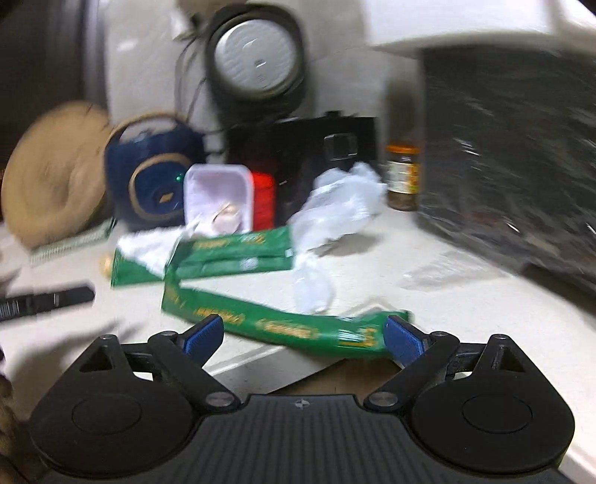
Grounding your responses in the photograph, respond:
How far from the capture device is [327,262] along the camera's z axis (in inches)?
13.24

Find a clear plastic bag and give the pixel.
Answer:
(343, 201)

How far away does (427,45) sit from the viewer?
0.812 ft

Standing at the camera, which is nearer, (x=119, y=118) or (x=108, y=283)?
(x=108, y=283)

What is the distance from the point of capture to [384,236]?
1.281ft

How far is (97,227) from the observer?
0.519 m

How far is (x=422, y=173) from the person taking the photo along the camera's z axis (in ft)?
1.160

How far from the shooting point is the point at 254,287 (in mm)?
299

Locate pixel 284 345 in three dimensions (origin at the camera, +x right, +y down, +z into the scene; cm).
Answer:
(-1.5, 7.2, 20.7)

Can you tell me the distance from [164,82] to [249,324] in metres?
0.655

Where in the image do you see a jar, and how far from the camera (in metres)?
(402,175), 0.452 metres

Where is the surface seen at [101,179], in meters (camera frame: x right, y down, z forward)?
(-0.449, -0.162, 0.484)

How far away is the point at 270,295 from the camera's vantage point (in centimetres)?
28.4

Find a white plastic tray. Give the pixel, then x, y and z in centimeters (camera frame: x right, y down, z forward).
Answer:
(219,194), at (-13.8, -9.7, 44.3)

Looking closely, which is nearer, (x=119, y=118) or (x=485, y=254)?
(x=485, y=254)

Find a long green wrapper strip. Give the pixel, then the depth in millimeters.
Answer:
[261, 320], 211 millimeters

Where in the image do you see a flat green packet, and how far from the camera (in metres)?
(231, 253), 0.326 metres

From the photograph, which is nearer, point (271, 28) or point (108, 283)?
point (108, 283)

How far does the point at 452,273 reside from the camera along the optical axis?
11.17 inches

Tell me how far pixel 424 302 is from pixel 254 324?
161mm

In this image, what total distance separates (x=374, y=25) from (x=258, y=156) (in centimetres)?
26.8

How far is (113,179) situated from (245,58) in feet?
1.328
